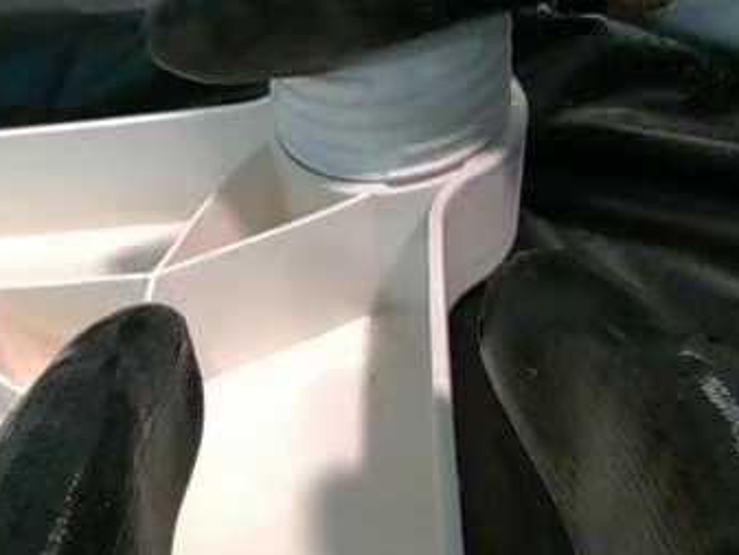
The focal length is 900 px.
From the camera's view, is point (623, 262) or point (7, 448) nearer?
point (7, 448)

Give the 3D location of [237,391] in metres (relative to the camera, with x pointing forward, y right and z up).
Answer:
(0.170, -0.025, -0.022)

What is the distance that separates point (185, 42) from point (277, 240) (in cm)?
3.9

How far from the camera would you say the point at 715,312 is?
19.4cm

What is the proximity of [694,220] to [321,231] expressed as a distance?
3.77 inches

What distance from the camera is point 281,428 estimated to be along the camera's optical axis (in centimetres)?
16.2

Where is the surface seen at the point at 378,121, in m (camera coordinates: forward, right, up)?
(0.159, 0.002, 0.028)

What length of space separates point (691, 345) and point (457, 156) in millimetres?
95

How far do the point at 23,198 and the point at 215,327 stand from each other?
0.069 m

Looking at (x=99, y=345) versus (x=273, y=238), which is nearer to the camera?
(x=99, y=345)

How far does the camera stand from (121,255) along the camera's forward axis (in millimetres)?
200

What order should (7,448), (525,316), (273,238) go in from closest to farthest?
1. (7,448)
2. (525,316)
3. (273,238)

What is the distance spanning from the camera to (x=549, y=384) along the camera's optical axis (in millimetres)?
92

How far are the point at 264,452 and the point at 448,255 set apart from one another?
0.051 metres

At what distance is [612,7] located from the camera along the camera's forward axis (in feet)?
0.498

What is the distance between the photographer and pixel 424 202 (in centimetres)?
16.7

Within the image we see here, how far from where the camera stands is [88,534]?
64mm

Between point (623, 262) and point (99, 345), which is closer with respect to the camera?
point (99, 345)

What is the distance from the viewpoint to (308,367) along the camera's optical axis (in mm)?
172

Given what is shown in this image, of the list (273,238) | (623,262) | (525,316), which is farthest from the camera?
(623,262)

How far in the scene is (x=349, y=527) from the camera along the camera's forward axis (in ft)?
0.479

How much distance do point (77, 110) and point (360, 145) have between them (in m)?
0.112

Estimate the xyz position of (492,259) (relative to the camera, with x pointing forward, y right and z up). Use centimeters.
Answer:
(18.8, 2.5, 0.4)
